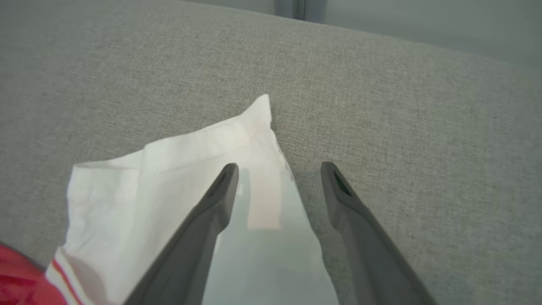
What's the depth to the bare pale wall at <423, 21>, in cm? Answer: About 36.4 centimeters
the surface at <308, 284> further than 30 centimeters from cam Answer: No
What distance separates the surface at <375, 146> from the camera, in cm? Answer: About 12.5 centimeters
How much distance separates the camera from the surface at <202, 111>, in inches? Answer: About 5.3 inches
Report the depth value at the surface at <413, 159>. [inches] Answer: About 4.8 inches
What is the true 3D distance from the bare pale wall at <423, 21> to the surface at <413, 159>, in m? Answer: About 0.392 meters
